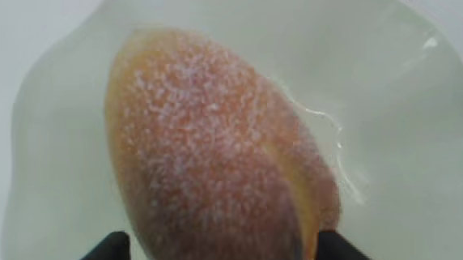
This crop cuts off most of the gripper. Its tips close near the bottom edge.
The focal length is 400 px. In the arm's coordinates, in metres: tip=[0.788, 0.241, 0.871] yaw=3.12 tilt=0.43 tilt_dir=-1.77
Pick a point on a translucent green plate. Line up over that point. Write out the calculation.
Translucent green plate: pixel (393, 95)
Going straight down, the gripper lands at: (223, 258)
Offset right in the picture ≈ 0.090 m
Offset up in the picture ≈ 0.066 m
Picture right, in the arm's axes = (cos(yaw), sin(yaw)) = (cos(3.12), sin(3.12)) = (-1.000, 0.022)
Picture up, in the arm's axes = (-sin(yaw), cos(yaw)) = (-0.022, -1.000)
Move = offset right · picture right + offset up · picture up = 0.090 · (-1.000, 0.022) + 0.066 · (-0.022, -1.000) = (-0.091, -0.064) m
Goal = tip + move = (0.788, 0.241) + (-0.091, -0.064) = (0.697, 0.177) m
Distance to move = √((-0.091)² + (-0.064)²) = 0.111 m
Lined up before moving (within 0.02 m)? 0.111 ≥ 0.02, so no
